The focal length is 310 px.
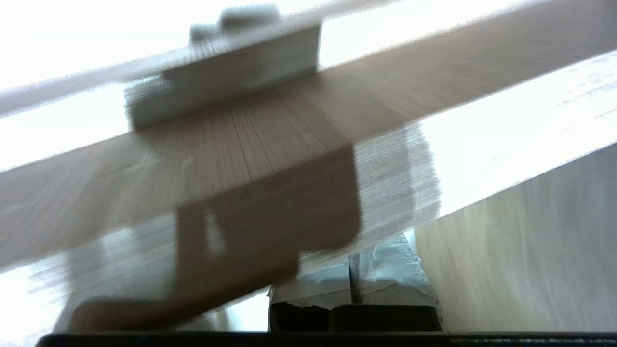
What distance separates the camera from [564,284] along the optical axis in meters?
0.367

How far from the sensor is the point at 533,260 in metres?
0.404

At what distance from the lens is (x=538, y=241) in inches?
15.23

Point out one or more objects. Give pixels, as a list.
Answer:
- blurred wood-grain board (270, 159)

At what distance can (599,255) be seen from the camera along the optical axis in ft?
1.024

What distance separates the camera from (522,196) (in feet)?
1.273

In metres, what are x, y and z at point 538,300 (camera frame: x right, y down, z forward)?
(0.314, 0.171, 0.420)

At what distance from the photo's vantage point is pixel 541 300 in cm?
41.6

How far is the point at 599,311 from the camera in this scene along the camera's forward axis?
33.3cm

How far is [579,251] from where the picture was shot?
1.092 ft
